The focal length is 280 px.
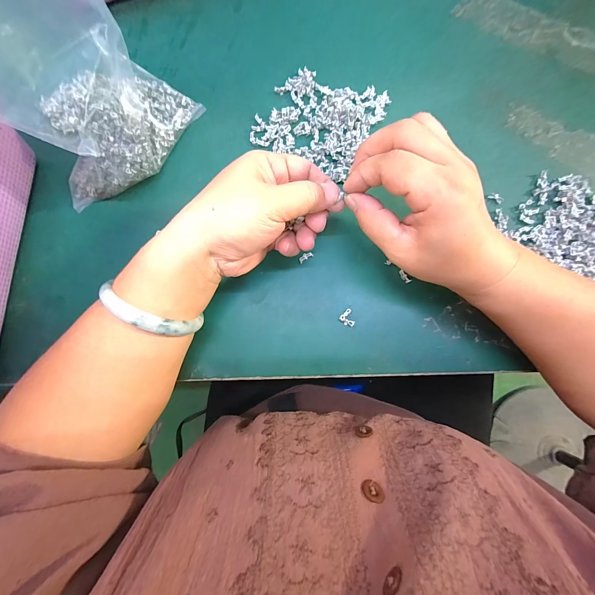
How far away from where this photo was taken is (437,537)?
0.140 metres

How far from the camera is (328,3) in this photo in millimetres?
286

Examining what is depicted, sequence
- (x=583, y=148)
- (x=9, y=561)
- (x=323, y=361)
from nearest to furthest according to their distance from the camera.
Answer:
1. (x=9, y=561)
2. (x=323, y=361)
3. (x=583, y=148)

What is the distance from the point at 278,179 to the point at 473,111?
21.6 cm

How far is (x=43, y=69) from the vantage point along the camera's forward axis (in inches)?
8.65

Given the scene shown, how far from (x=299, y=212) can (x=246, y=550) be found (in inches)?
7.23

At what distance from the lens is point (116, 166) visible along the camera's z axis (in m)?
0.238

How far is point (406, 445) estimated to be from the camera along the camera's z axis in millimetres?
200

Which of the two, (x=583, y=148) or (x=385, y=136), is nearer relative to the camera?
(x=385, y=136)

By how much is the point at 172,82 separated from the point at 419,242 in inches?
11.25

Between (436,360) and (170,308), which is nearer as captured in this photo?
(170,308)

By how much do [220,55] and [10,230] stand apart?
252 millimetres

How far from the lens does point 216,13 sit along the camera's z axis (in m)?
0.287

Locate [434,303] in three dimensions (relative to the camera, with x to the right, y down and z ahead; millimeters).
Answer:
(118, 5, 246)

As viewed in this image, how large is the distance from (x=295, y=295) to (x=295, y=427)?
10.5cm

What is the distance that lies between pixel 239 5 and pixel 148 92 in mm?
146

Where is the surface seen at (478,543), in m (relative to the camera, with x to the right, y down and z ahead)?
(0.091, 0.123, 0.145)

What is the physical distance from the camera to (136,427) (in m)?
0.200

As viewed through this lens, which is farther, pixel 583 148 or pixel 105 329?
pixel 583 148

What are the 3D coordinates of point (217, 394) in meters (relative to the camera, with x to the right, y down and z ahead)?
(-0.125, 0.151, 0.445)

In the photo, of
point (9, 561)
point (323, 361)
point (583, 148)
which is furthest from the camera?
point (583, 148)

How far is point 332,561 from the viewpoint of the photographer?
13.7 cm

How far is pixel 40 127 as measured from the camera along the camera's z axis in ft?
0.696
